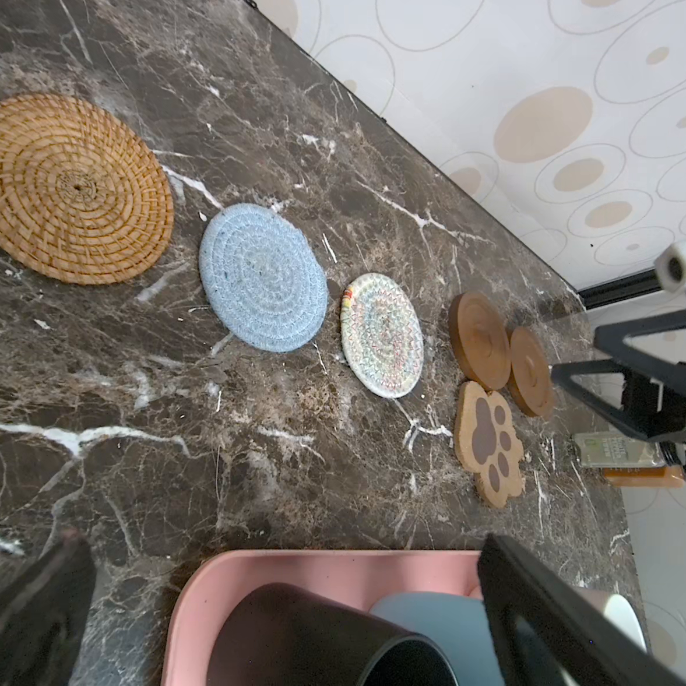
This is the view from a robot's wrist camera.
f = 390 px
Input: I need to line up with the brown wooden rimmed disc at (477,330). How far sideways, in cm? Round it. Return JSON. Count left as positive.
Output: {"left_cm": -22}
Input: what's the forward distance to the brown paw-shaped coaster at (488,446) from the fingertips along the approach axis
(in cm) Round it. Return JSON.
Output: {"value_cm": 25}
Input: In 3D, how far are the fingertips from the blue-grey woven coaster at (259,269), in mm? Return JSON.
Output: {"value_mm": 211}
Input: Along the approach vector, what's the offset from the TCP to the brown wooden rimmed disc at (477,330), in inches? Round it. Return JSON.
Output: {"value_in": 13}
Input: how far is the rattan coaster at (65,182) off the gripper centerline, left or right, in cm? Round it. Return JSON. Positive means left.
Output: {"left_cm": 12}
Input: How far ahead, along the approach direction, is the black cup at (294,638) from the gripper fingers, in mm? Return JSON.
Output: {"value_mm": 41}
